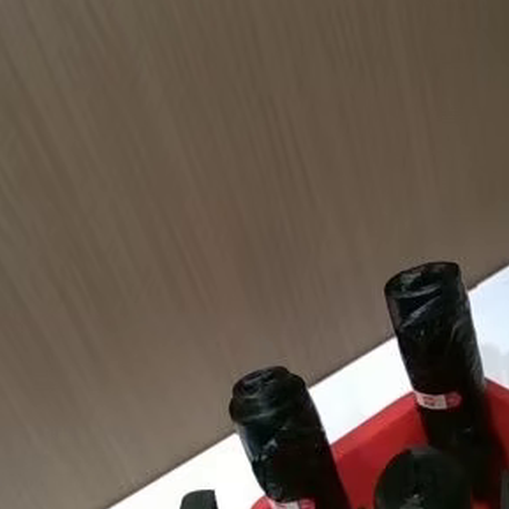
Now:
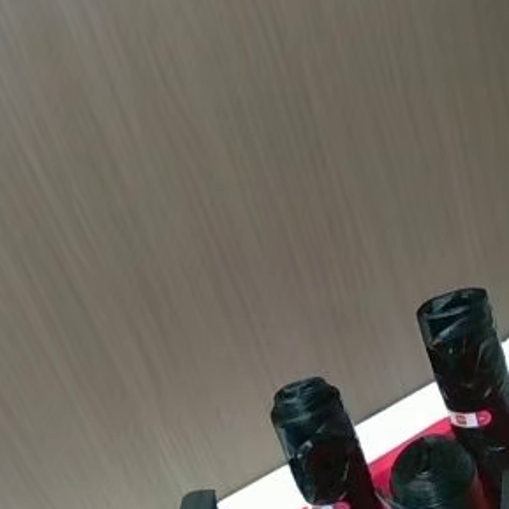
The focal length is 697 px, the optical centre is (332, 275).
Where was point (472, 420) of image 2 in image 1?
[441, 401]
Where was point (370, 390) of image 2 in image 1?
[320, 351]
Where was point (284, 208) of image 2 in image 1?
[231, 163]
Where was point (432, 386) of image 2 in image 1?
[389, 353]
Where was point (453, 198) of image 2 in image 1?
[410, 150]
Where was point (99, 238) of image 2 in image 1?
[22, 200]
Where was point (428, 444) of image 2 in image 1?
[415, 459]
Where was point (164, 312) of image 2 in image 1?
[100, 280]
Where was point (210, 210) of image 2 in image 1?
[149, 166]
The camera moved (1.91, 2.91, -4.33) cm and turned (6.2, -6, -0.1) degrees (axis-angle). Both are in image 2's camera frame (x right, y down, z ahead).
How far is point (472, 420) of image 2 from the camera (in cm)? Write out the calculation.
Match in image 1: (441, 401)
Lens distortion: small
With the camera's turn undone = (441, 401) rotated by (-6.2, 6, 0.1) degrees = (521, 485)
Shift in y = 485 - 420 = 65 px
Pixels from centre = 485 - 275 = 210 px
Depth = (focal length * move down - pixels from centre * move ahead) / shift = (697 * 2.91 - 210 * (-4.33)) / 65 = (2028.27 - (-909.3)) / 65 = 2937.57 / 65 = 45.2 cm
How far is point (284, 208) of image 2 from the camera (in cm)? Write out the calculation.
Match in image 1: (231, 163)
Lens distortion: small
With the camera's turn undone = (231, 163) rotated by (-6.2, 6, 0.1) degrees = (306, 240)
Shift in y = 240 - 208 = 32 px
Pixels from centre = 240 - 275 = -35 px
Depth = (focal length * move down - pixels from centre * move ahead) / shift = (697 * 2.91 - (-35) * (-4.33)) / 32 = (2028.27 - 151.55) / 32 = 1876.72 / 32 = 58.6 cm
